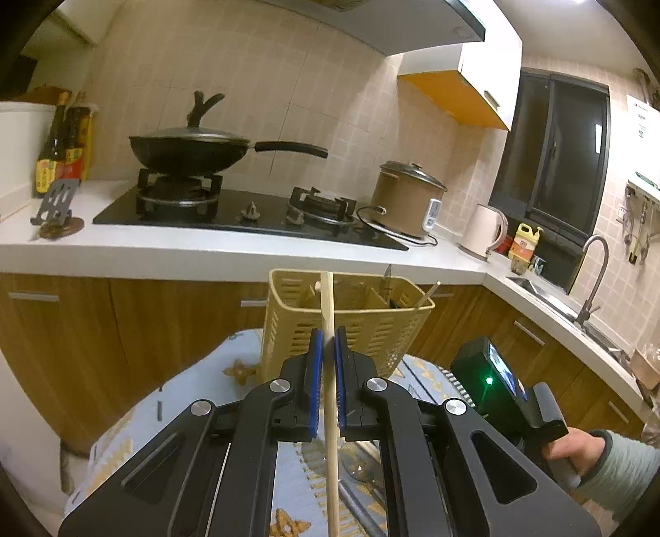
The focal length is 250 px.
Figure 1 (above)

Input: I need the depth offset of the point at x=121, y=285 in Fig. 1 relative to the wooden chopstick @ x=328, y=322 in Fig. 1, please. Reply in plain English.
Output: I'd say 0.165 m.
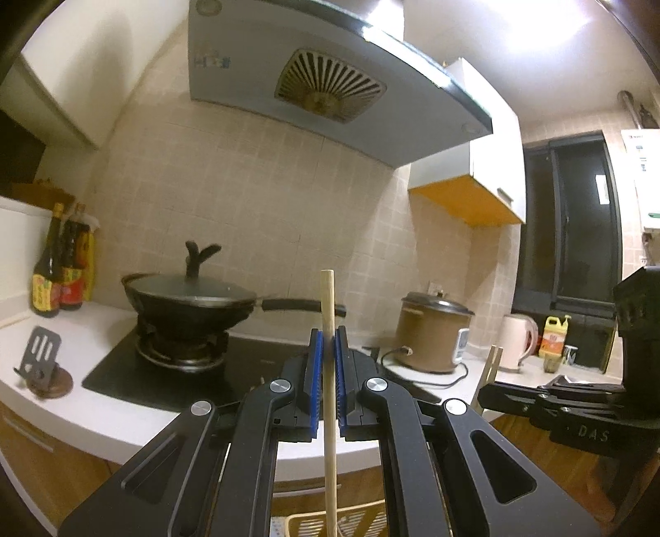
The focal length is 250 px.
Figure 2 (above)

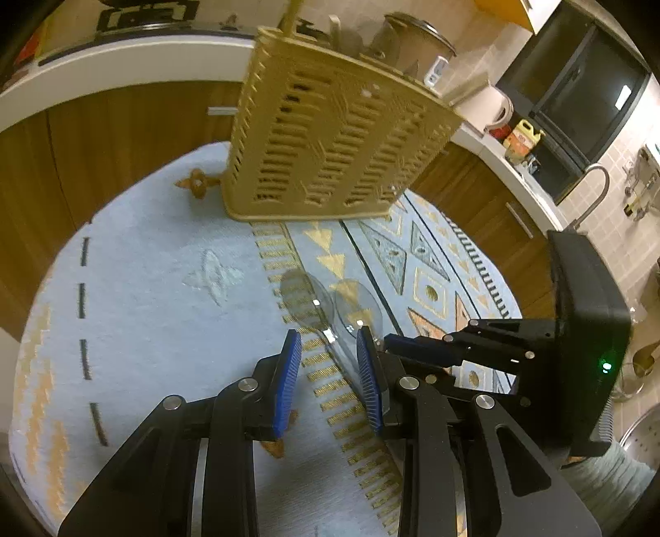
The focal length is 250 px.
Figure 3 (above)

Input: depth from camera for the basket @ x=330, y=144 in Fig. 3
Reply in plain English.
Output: The basket @ x=330, y=144 in Fig. 3 sits about 0.160 m away.
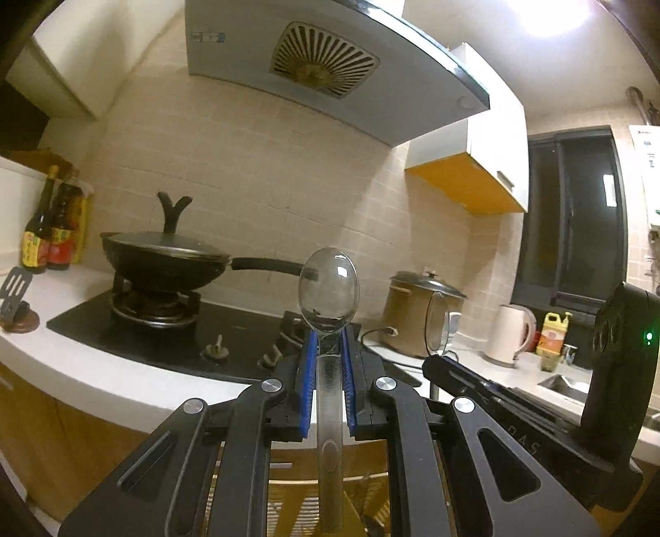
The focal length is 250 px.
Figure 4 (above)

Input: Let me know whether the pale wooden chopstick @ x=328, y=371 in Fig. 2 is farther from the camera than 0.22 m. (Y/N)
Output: N
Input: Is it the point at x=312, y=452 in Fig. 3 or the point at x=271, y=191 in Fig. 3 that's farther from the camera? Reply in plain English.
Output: The more distant is the point at x=271, y=191 in Fig. 3.
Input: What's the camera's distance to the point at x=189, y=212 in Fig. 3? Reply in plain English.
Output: Somewhere near 0.181 m.
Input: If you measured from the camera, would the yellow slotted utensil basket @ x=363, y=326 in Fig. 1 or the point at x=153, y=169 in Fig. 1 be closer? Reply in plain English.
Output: The closer one is the yellow slotted utensil basket @ x=363, y=326 in Fig. 1.
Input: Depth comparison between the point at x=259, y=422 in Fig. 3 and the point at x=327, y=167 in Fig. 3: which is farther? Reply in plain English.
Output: The point at x=327, y=167 in Fig. 3 is further.
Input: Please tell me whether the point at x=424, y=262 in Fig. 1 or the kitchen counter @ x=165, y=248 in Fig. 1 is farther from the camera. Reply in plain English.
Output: The point at x=424, y=262 in Fig. 1, by depth.
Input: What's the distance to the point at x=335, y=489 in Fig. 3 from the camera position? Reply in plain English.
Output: 0.117 m.
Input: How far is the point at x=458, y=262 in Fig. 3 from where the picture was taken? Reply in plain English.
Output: 0.301 m from the camera.
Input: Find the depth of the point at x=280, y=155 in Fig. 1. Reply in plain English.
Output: 0.865 m, roughly.
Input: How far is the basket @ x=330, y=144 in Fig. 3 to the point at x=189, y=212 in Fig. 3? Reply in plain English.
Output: Around 0.123 m.
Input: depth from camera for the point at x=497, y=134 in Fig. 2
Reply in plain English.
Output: About 0.842 m.
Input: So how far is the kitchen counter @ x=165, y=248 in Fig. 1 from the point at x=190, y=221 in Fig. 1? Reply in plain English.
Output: Roughly 0.120 m.
